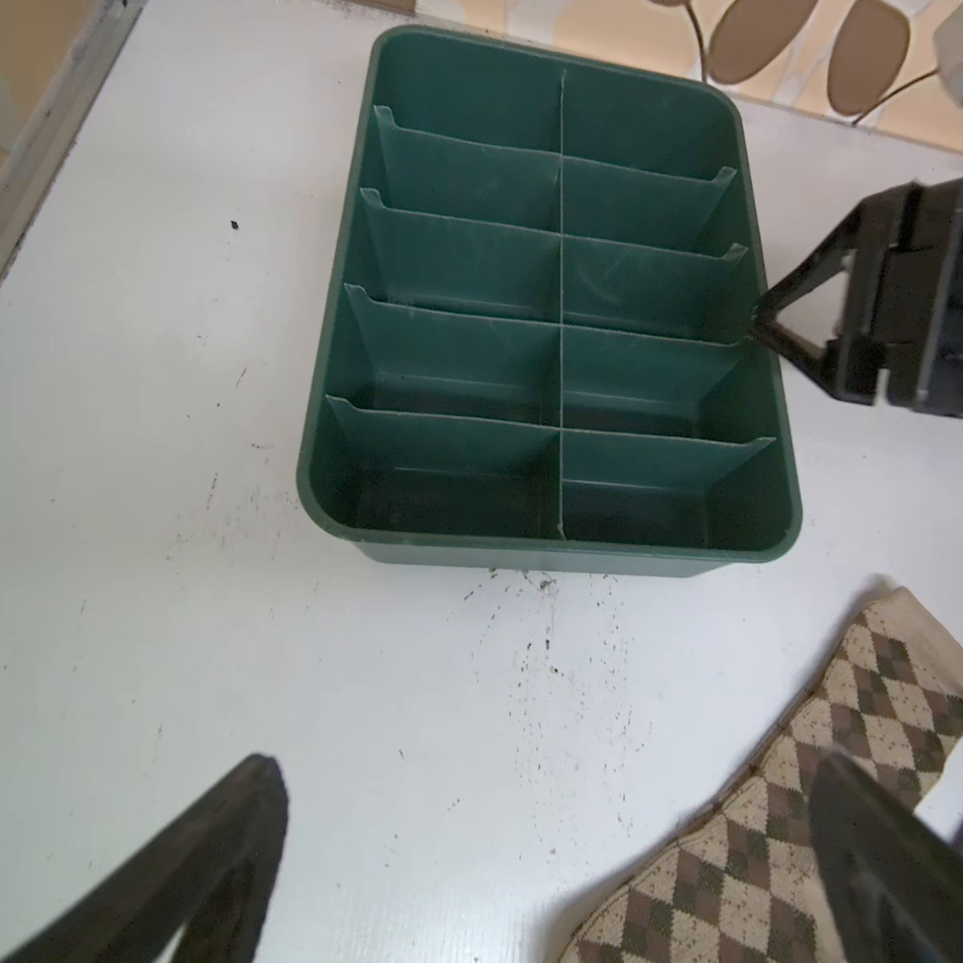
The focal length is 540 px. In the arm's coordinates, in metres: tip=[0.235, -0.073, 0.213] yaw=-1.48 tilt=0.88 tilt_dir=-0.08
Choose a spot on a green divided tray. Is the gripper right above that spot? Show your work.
Green divided tray: pixel (515, 432)
Going straight down, the gripper lands at: (463, 748)
Error right in the picture ≈ 0.015 m
Error up in the picture ≈ 0.140 m
Picture right, in the arm's axes = (cos(yaw), sin(yaw)) = (cos(-1.48), sin(-1.48)) = (0.091, -0.996)
Picture up, in the arm's axes = (-sin(yaw), cos(yaw)) = (0.996, 0.091)
Move = error right × picture right + error up × picture up = 0.015 × (0.091, -0.996) + 0.140 × (0.996, 0.091) = (0.141, -0.002) m
New position = tip + move = (0.235, -0.073) + (0.141, -0.002) = (0.376, -0.075) m
Distance to move = √(0.141² + (-0.002)²) = 0.141 m
Lined up (within 0.02 m)? 0.141 ≥ 0.02, so no
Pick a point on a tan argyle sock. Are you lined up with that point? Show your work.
Tan argyle sock: pixel (729, 897)
Going straight down, the gripper lands at: (463, 748)
Error right in the picture ≈ 0.136 m
Error up in the picture ≈ -0.066 m
Picture right, in the arm's axes = (cos(yaw), sin(yaw)) = (cos(-1.48), sin(-1.48)) = (0.091, -0.996)
Picture up, in the arm's axes = (-sin(yaw), cos(yaw)) = (0.996, 0.091)
Move = error right × picture right + error up × picture up = 0.136 × (0.091, -0.996) + (-0.066) × (0.996, 0.091) = (-0.053, -0.141) m
New position = tip + move = (0.235, -0.073) + (-0.053, -0.141) = (0.182, -0.214) m
Distance to move = √((-0.053)² + (-0.141)²) = 0.151 m
Lined up (within 0.02 m)? 0.151 ≥ 0.02, so no
